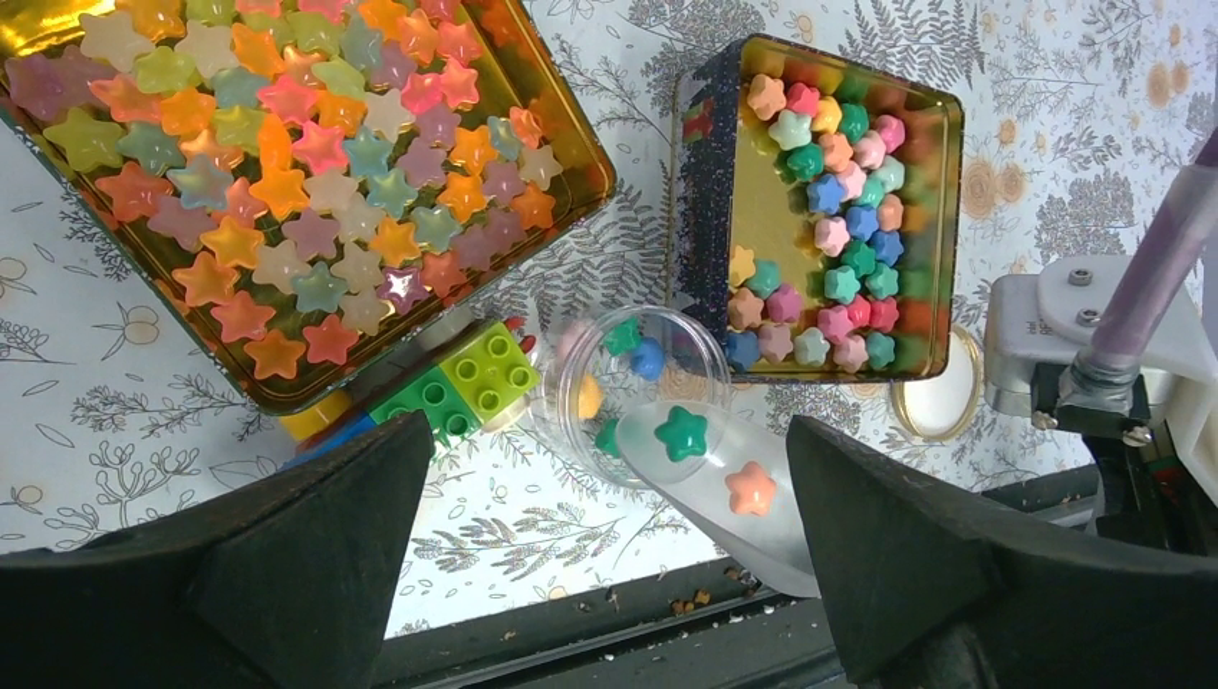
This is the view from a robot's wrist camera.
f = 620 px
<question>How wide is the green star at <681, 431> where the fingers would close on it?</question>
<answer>2.2 cm</answer>
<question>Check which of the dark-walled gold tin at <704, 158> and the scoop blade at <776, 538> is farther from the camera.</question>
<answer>The dark-walled gold tin</answer>
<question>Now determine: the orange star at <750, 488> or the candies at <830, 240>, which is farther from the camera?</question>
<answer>The candies</answer>
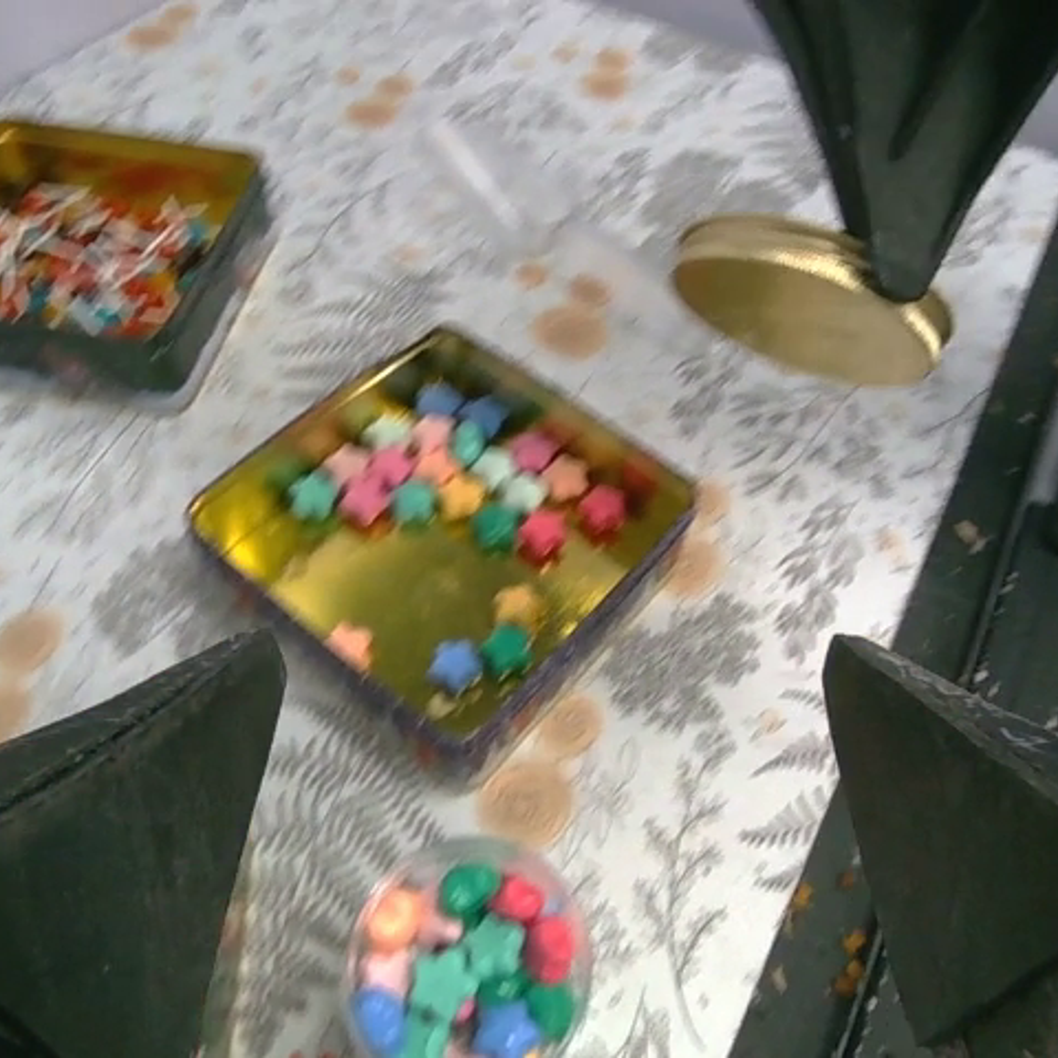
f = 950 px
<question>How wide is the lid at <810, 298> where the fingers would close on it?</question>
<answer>4.1 cm</answer>
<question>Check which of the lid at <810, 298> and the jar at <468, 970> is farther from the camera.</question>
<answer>The jar</answer>
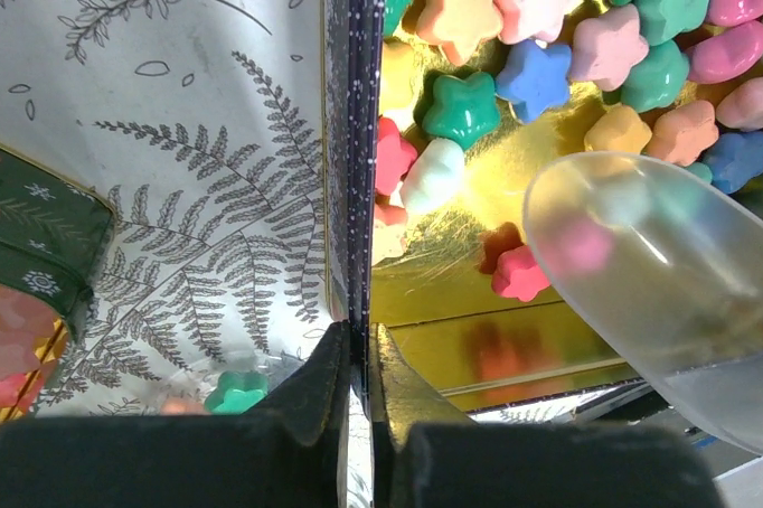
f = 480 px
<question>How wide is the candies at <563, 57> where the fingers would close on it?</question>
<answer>2.2 cm</answer>
